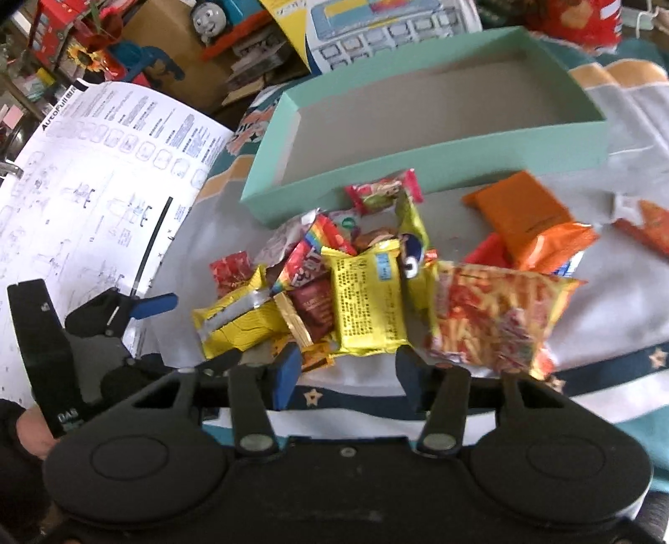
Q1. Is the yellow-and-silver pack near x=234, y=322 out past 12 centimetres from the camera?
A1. Yes.

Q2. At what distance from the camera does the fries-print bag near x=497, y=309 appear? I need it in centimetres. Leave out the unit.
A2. 16.0

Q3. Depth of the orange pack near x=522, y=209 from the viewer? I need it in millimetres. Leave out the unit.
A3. 205

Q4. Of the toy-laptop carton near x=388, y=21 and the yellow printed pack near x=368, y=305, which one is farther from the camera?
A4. toy-laptop carton

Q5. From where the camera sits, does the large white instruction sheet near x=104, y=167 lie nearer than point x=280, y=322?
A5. No.

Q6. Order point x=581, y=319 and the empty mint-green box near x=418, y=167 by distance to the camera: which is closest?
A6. point x=581, y=319

